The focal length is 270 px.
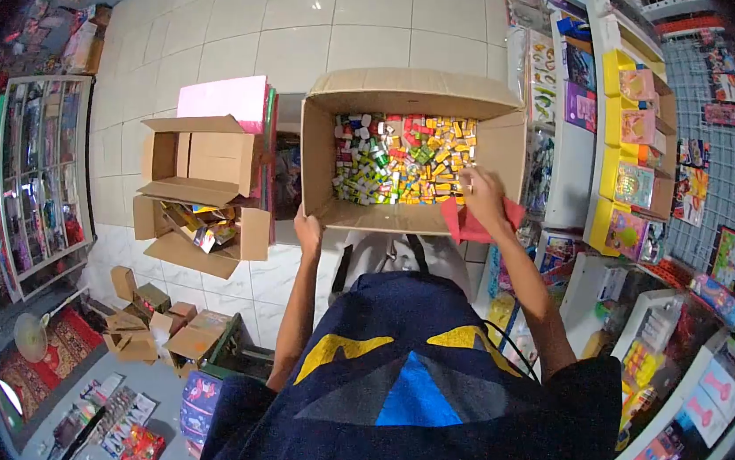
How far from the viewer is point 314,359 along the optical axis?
288 millimetres

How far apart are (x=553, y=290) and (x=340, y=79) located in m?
1.085

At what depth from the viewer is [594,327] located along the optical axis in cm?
68.2

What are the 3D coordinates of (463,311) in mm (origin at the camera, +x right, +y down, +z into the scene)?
(162, 136, 422)

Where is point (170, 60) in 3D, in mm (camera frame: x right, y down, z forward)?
(-1285, -1123, 1163)

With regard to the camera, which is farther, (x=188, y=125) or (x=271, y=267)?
(x=271, y=267)

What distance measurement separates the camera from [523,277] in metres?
0.421

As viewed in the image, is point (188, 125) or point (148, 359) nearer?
point (188, 125)

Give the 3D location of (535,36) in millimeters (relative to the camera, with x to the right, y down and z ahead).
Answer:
(756, -888, 816)

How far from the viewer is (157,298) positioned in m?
1.446

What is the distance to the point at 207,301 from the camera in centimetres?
155.3

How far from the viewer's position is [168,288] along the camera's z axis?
153.2 cm

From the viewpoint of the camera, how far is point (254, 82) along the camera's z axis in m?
0.758

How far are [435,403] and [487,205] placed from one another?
386 mm

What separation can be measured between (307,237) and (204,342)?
49.08 inches

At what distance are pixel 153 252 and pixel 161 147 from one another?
409 millimetres

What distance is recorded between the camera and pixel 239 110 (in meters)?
0.778

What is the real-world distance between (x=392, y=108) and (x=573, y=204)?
0.766 m

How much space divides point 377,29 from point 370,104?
815mm

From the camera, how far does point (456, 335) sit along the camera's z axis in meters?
0.303

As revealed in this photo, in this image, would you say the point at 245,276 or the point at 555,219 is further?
the point at 245,276
